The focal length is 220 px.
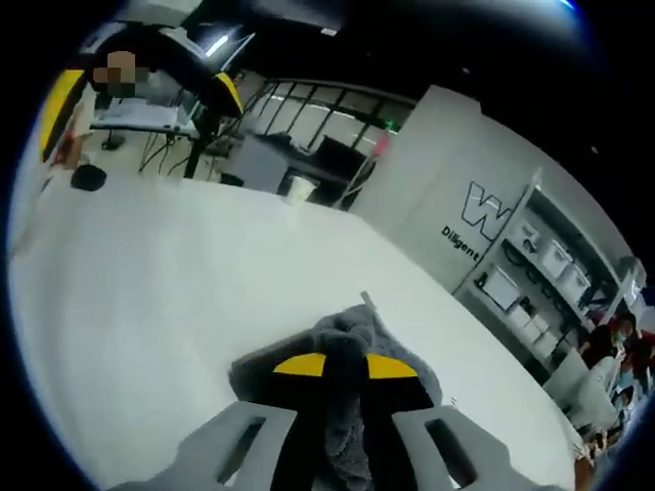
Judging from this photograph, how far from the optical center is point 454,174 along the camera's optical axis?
2125mm

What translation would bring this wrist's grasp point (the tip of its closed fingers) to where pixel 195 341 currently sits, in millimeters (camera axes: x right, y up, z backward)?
(-154, -30, -39)

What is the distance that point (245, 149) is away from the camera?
7.314 feet

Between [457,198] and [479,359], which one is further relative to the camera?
[457,198]

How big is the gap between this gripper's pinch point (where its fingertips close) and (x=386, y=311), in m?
0.311

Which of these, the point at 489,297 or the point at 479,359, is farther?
the point at 489,297

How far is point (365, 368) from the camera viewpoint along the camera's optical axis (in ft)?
0.305

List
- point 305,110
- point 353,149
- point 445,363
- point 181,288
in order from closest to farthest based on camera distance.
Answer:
point 181,288
point 445,363
point 353,149
point 305,110

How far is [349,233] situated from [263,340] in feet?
1.799

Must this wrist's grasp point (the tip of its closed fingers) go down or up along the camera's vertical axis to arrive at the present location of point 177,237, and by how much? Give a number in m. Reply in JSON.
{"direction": "up", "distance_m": 0.081}

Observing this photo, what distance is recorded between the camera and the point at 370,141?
10.747 ft

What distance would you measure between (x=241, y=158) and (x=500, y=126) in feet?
10.629

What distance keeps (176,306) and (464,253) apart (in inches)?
100.59

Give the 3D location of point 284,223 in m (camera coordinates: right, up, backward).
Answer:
(-0.138, 0.077, -0.516)

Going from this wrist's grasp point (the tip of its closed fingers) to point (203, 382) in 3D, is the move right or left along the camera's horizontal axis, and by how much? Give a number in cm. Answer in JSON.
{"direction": "left", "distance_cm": 13.2}

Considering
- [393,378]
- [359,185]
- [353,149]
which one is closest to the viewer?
[393,378]

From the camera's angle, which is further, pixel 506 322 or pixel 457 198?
pixel 457 198

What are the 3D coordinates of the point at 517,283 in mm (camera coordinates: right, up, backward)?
(1982, -326, -1797)

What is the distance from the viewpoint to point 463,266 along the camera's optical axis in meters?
2.180

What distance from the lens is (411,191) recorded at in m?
2.362

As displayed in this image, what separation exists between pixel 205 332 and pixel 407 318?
0.393 metres

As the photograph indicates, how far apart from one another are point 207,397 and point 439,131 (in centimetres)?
282.7

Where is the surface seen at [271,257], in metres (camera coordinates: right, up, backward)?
(-0.120, -0.004, -0.368)

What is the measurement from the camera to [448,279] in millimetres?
2273

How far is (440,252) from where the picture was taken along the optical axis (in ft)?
7.632

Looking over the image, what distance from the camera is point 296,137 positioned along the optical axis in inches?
167.92

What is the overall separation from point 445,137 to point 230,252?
8.657 ft
